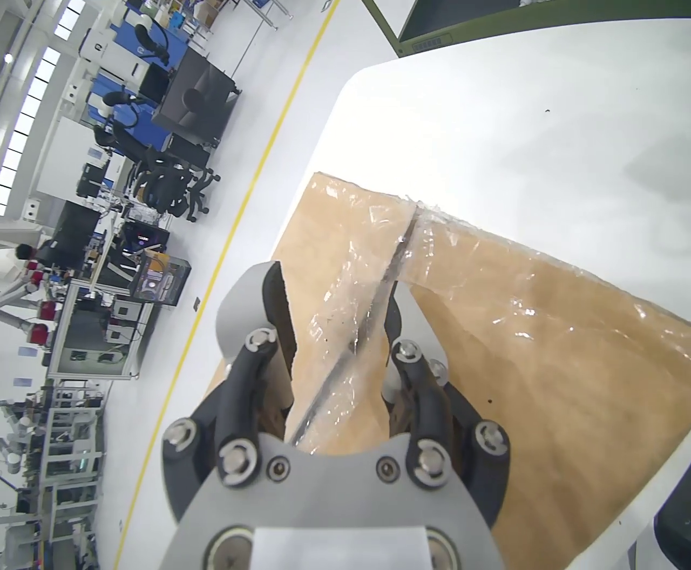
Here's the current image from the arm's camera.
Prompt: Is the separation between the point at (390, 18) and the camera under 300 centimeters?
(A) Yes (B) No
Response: A

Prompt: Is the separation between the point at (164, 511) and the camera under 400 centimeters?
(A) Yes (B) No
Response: A

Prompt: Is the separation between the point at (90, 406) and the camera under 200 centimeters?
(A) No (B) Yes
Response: A

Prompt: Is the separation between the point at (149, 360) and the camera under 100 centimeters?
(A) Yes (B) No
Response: B

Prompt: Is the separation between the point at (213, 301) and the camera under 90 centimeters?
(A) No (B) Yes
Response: A

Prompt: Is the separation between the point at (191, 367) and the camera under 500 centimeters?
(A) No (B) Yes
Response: B

